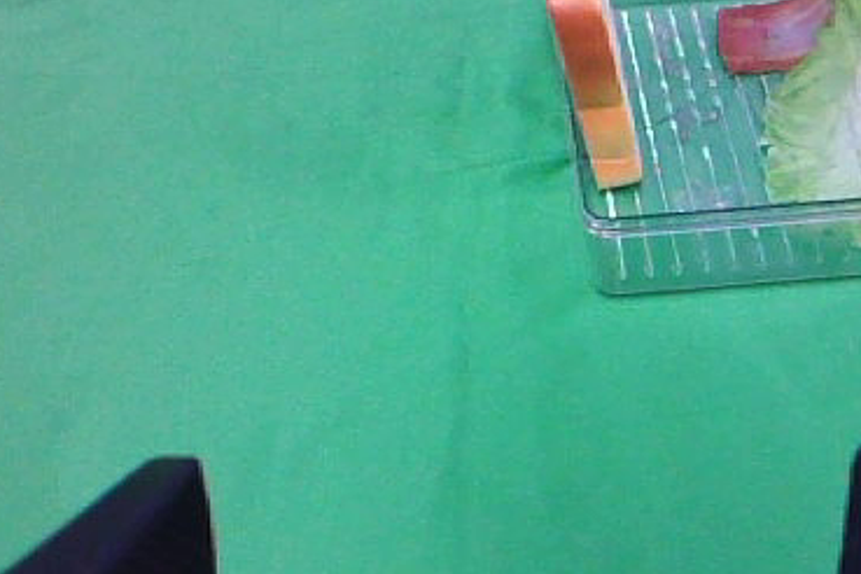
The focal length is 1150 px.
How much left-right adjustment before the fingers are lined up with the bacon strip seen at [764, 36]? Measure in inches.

4.6 in right

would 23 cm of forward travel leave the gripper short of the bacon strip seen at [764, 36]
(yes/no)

yes

